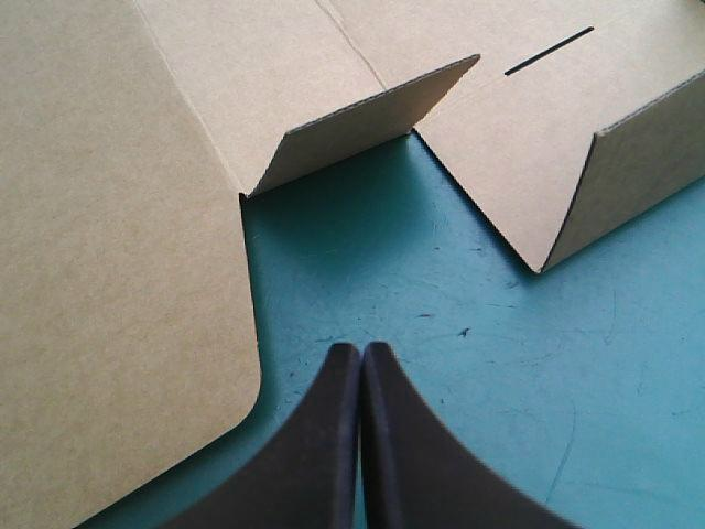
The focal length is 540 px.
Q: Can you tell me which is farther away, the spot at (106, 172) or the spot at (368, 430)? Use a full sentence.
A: From the camera's viewpoint, the farther of the spot at (106, 172) and the spot at (368, 430) is the spot at (106, 172).
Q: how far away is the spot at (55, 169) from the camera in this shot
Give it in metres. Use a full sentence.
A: The spot at (55, 169) is at a depth of 0.286 m.
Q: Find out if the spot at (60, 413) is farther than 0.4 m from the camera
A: no
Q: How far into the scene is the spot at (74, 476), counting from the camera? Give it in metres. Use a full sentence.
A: The distance between the lens and the spot at (74, 476) is 0.223 m.
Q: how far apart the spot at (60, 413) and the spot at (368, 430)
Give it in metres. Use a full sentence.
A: The spot at (368, 430) lies at a distance from the spot at (60, 413) of about 0.192 m.
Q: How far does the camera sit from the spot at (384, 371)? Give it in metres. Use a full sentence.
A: Looking through the camera, the spot at (384, 371) is about 0.102 m away.
